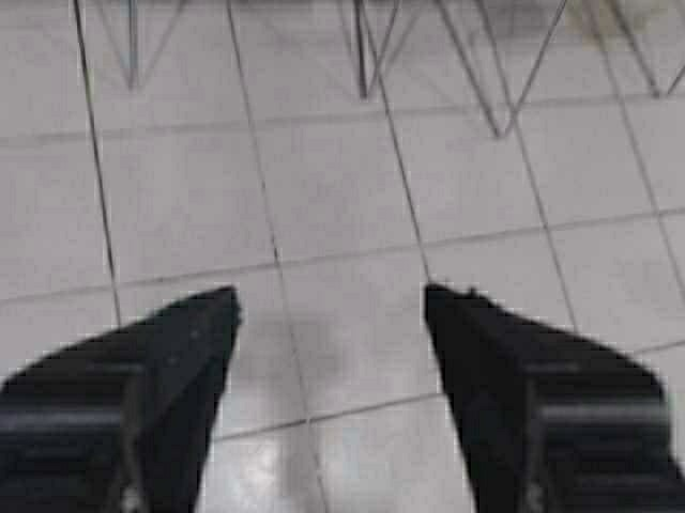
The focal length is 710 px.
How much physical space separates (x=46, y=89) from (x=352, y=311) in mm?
678

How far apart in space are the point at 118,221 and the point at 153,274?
0.366ft

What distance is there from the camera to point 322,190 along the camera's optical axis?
1.369 meters

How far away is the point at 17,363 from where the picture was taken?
1142 mm

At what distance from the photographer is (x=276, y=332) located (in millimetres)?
1268

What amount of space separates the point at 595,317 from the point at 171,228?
85.7cm

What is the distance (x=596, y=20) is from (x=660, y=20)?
0.192 m

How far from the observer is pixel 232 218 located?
130.4cm

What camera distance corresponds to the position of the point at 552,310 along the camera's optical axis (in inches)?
56.65

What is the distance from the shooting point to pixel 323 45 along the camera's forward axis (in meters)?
1.457

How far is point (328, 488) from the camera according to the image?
3.996ft

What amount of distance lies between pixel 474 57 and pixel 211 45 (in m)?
0.564

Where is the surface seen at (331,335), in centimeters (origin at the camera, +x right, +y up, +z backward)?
(-2.2, -10.7, -129.5)

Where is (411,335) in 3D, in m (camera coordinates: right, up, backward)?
(0.127, -0.110, -1.338)

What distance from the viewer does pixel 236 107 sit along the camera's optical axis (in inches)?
53.78

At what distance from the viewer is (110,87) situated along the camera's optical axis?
4.303 ft

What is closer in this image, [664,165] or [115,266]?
[115,266]

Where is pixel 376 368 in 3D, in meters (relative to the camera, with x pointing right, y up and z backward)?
(0.059, -0.168, -1.302)

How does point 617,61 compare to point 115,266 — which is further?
point 617,61

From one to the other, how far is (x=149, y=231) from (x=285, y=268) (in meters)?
0.248
